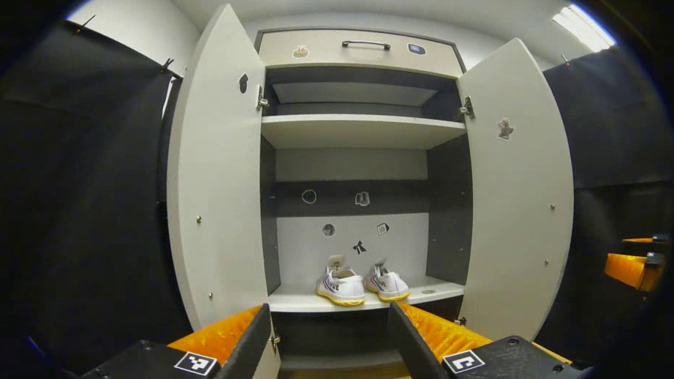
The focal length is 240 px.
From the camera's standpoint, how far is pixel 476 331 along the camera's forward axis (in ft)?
1.099

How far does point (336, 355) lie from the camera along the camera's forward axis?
1.408 feet

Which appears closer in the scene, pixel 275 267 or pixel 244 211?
pixel 244 211

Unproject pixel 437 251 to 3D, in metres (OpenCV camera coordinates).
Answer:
(0.296, 0.201, 0.615)

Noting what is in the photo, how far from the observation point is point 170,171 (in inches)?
6.77

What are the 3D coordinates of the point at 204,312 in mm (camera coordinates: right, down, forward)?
(-134, 137, 176)

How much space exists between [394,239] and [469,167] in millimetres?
352

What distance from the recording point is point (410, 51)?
0.463 metres

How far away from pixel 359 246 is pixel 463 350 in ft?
2.041

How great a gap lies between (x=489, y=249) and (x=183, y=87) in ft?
1.795

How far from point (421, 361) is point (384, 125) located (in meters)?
0.503

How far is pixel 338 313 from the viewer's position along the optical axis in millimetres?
626

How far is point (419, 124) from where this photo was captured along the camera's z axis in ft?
1.577

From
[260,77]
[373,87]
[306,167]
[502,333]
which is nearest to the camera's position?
[502,333]

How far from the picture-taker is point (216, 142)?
0.248 meters

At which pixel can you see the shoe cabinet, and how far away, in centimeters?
[358,132], 55.2 centimeters

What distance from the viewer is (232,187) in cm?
30.2

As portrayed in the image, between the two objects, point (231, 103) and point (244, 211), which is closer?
point (231, 103)
